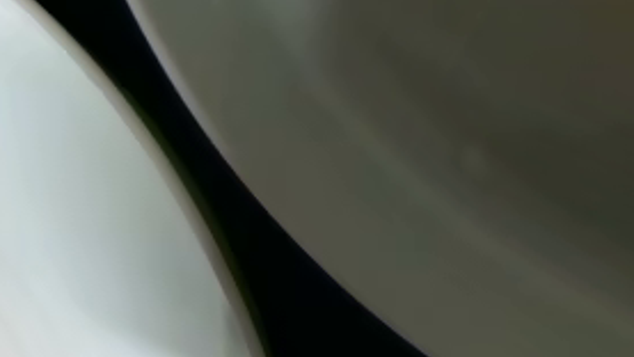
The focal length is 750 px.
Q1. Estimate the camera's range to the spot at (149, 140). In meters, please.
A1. Approximately 0.109 m.

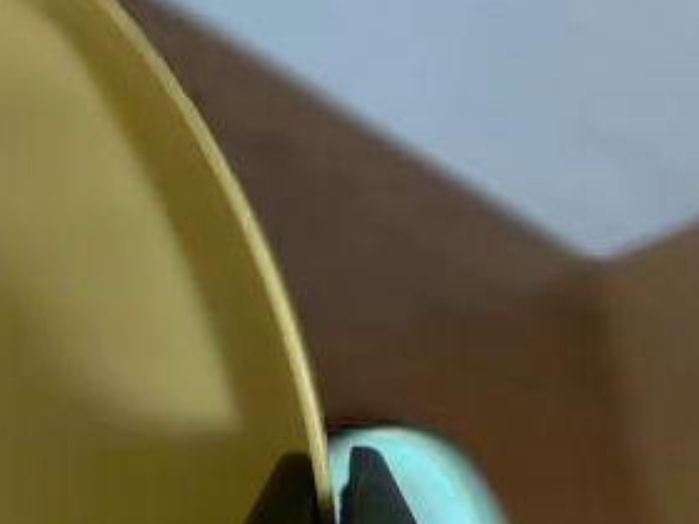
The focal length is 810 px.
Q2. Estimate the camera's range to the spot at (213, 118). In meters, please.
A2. Approximately 0.544 m.

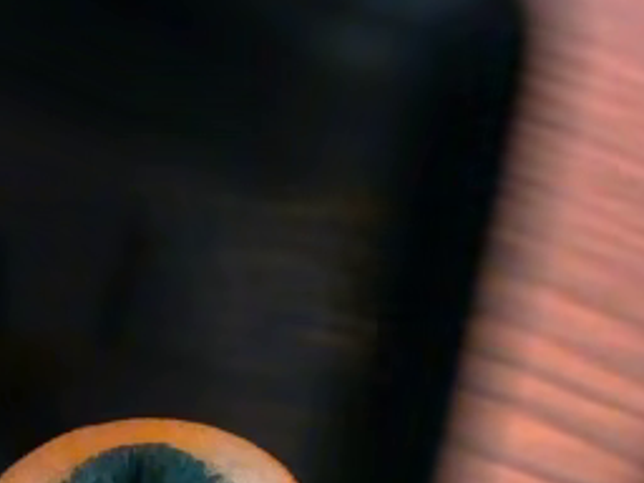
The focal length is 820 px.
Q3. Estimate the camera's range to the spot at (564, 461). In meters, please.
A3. Approximately 0.235 m.

